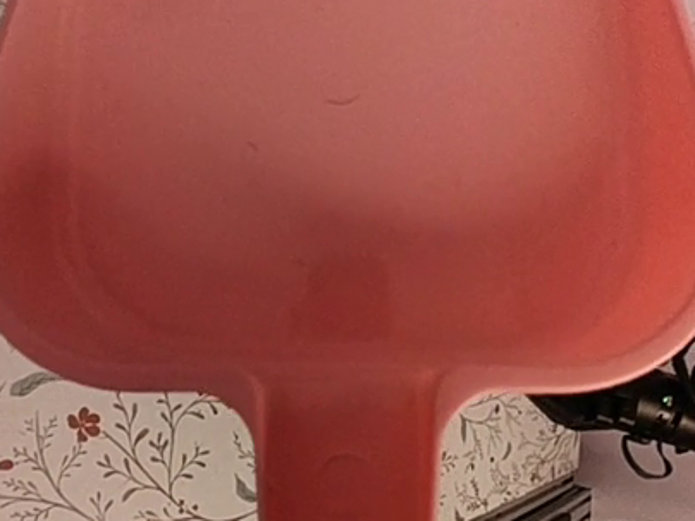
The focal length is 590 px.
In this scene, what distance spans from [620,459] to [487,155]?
88.1 cm

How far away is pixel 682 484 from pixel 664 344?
0.870m

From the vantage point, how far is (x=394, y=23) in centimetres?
12.0

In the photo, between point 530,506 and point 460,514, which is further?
point 530,506

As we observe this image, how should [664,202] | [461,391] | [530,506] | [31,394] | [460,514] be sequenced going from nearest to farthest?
[461,391] → [664,202] → [31,394] → [460,514] → [530,506]

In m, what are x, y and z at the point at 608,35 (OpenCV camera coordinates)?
(0.059, -0.052, 0.118)

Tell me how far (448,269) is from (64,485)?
26.2 centimetres

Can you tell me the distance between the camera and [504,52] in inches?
4.66

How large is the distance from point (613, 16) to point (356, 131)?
0.219 ft

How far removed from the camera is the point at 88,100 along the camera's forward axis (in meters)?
0.117

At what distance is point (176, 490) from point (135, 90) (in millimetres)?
277

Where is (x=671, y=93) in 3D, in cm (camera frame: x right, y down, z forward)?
(6.5, -3.5, 10.4)

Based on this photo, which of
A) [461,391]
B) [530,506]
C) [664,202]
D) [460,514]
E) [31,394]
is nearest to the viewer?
[461,391]

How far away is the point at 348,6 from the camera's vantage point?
120mm

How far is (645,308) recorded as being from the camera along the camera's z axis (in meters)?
0.095

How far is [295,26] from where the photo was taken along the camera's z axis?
120mm

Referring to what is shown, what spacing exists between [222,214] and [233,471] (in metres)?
0.287

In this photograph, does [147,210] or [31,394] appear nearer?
[147,210]

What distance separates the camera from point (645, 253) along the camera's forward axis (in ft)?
0.352

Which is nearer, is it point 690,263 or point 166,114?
point 690,263

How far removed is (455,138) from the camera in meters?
0.116

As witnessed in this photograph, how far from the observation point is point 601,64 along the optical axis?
11.7 centimetres

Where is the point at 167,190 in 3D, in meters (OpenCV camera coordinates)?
(-0.036, -0.015, 0.115)
